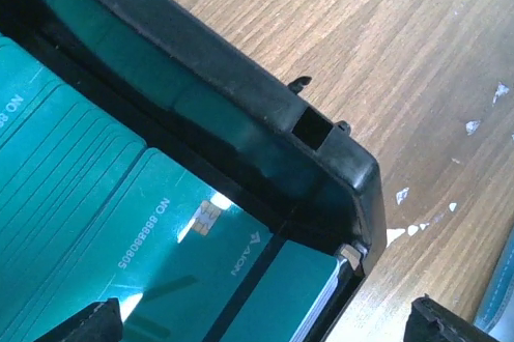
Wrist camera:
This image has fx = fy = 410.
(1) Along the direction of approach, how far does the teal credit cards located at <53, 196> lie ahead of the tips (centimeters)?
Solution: About 4.1 cm
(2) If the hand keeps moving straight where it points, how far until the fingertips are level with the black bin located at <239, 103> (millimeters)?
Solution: About 8 mm
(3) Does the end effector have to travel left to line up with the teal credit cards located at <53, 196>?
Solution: Yes
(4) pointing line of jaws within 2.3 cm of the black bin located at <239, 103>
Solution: No
